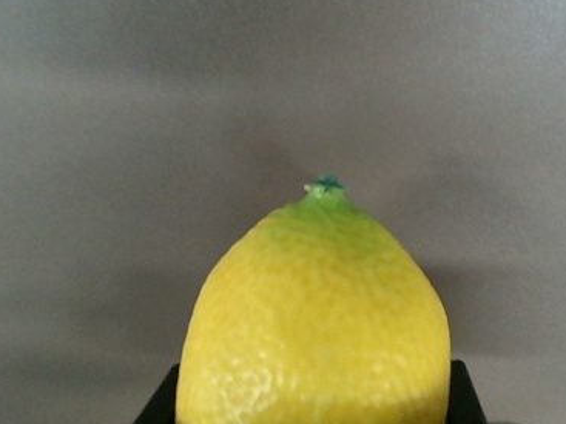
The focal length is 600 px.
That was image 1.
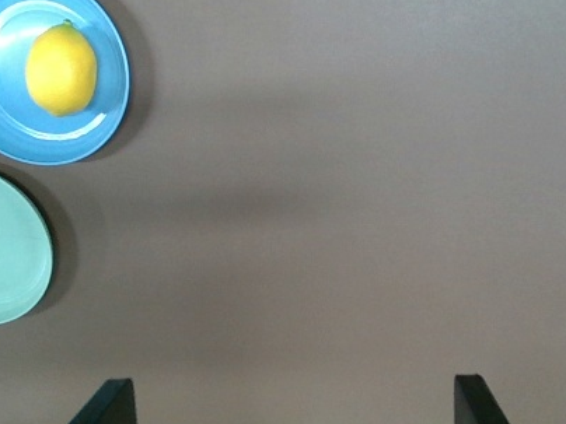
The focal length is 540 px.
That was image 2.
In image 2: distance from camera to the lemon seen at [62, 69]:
52.2 cm
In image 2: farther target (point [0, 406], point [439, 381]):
Point [0, 406]
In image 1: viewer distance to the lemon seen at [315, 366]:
11.3 cm
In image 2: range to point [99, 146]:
58.0 cm
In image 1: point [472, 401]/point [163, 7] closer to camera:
Point [472, 401]
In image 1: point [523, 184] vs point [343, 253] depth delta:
2.5 cm
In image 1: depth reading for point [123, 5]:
15.5 cm
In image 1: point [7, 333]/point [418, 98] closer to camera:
Point [418, 98]
